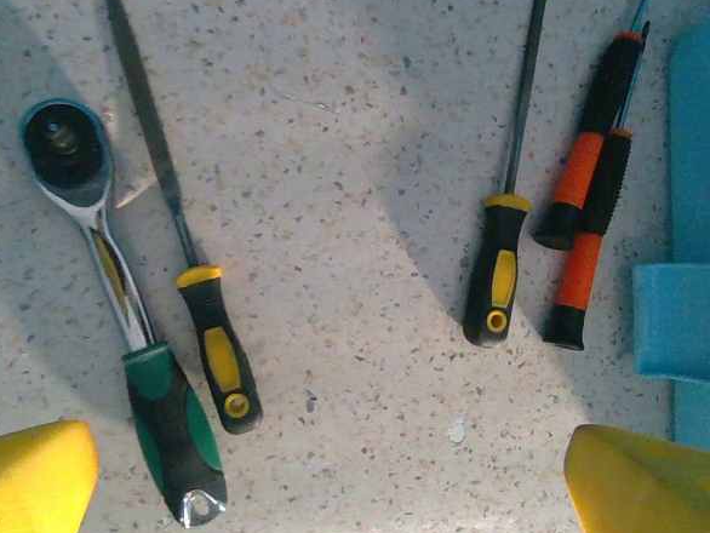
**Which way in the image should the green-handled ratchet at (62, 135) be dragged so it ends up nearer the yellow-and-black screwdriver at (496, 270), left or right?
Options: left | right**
right

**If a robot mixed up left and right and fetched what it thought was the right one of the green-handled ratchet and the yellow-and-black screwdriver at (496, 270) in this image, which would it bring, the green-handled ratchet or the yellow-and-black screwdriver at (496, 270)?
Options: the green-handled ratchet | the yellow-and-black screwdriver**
the green-handled ratchet

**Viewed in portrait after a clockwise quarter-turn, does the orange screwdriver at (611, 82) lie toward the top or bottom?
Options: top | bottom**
bottom

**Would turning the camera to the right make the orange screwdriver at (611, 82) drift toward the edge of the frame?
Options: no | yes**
no

